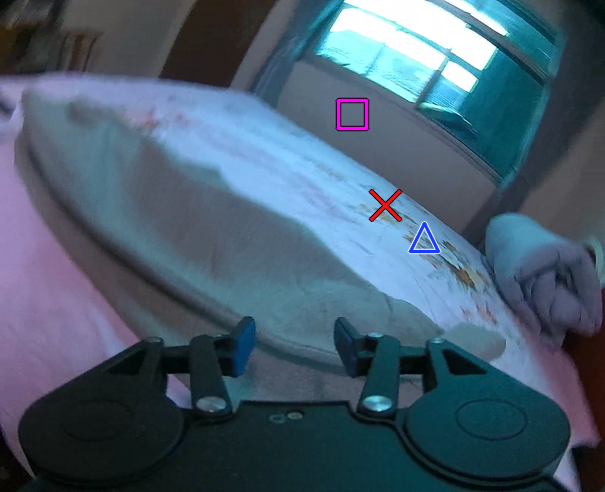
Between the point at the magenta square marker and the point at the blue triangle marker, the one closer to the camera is the point at the blue triangle marker.
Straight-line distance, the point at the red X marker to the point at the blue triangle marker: 15.0 cm.
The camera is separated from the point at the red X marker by 79.7 cm.
